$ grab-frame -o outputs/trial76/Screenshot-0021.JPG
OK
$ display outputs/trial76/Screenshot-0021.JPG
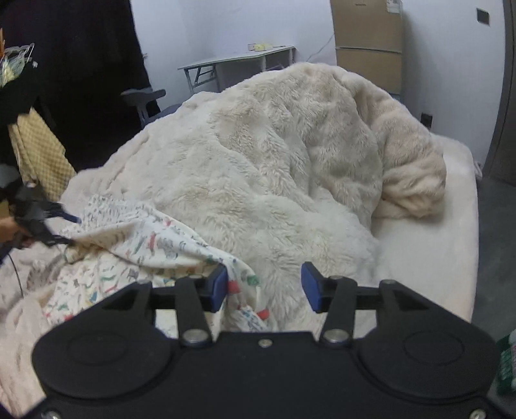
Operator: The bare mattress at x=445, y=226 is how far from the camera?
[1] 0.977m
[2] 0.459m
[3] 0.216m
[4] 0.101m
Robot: [2] 0.459m
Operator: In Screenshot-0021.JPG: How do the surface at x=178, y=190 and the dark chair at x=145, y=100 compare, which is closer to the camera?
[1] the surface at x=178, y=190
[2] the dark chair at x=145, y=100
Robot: [1] the surface at x=178, y=190
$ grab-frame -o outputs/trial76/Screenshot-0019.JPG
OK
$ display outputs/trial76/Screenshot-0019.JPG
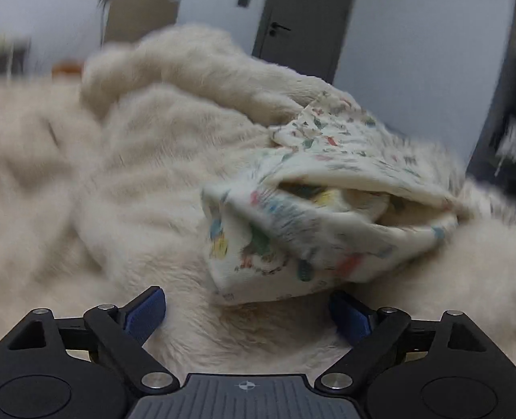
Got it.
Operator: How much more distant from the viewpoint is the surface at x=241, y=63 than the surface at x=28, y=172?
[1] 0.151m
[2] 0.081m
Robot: [1] 0.151m
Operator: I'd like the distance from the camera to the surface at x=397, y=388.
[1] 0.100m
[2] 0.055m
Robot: [2] 0.055m
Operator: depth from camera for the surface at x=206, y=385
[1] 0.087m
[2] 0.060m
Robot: [2] 0.060m
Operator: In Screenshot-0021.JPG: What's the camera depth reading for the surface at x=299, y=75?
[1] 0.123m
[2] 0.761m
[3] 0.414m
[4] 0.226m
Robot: [3] 0.414m
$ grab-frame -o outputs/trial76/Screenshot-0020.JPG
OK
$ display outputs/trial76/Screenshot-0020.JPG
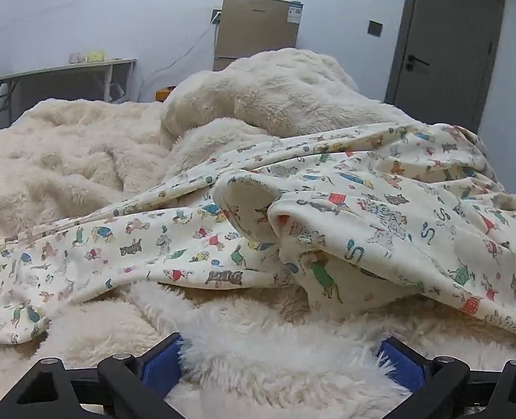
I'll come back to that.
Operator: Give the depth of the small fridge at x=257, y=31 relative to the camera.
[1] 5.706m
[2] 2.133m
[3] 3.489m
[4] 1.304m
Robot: [4] 1.304m
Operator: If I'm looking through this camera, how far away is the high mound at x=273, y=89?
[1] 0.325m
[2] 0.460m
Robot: [2] 0.460m
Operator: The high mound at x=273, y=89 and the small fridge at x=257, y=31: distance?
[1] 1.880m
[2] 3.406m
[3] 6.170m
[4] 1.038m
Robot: [4] 1.038m
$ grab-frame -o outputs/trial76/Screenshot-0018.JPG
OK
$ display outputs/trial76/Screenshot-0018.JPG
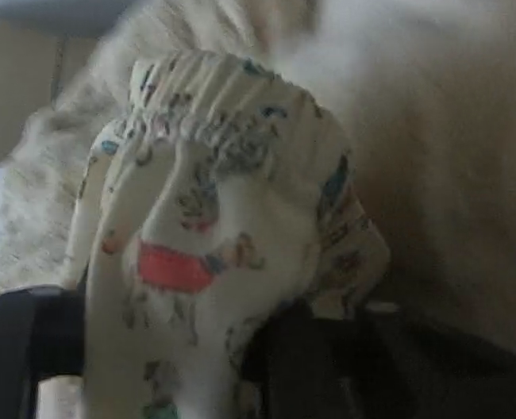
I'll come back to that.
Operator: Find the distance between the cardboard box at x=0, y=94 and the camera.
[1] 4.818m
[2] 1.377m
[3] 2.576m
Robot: [2] 1.377m
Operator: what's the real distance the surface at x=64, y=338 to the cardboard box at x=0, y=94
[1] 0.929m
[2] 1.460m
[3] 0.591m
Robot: [2] 1.460m
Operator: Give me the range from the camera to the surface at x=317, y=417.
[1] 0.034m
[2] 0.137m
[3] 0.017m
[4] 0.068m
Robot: [4] 0.068m
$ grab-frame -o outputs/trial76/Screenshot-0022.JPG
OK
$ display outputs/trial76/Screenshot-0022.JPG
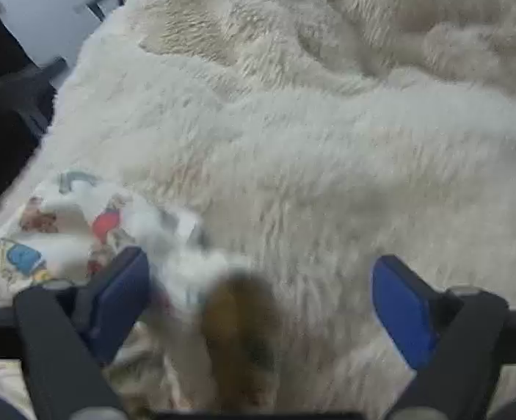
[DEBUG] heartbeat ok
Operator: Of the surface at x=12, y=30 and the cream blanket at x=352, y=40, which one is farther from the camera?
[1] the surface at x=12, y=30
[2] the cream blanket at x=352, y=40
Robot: [1] the surface at x=12, y=30
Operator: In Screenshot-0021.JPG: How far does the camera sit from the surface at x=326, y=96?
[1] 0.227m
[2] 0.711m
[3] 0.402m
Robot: [3] 0.402m
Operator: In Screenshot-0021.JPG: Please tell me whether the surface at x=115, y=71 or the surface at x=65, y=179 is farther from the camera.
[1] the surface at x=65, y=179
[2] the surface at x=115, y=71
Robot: [2] the surface at x=115, y=71
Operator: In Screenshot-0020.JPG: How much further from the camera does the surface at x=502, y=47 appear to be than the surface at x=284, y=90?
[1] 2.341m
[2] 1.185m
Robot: [2] 1.185m
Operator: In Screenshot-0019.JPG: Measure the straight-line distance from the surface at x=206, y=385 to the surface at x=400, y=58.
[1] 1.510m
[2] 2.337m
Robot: [2] 2.337m
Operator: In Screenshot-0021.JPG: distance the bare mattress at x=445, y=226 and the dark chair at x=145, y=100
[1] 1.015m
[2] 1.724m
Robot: [2] 1.724m
